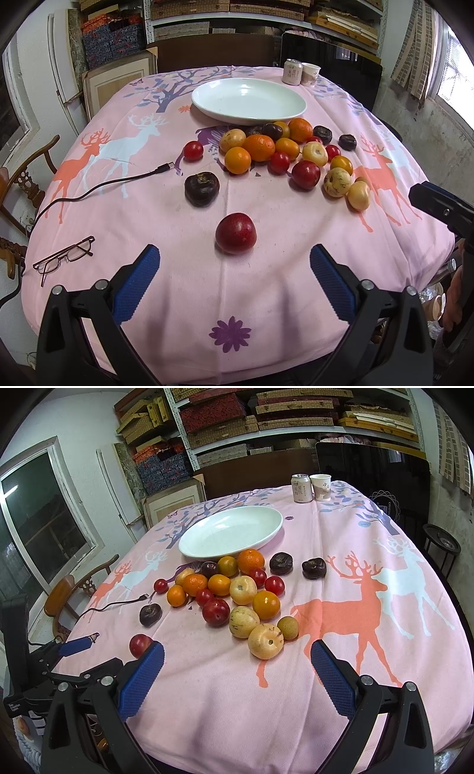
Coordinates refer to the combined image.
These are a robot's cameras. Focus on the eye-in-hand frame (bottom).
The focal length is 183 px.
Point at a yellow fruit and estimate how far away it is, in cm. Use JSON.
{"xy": [265, 640], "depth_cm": 19.3}
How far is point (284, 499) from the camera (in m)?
0.569
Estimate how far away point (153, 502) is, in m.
1.359
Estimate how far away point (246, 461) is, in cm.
107.1
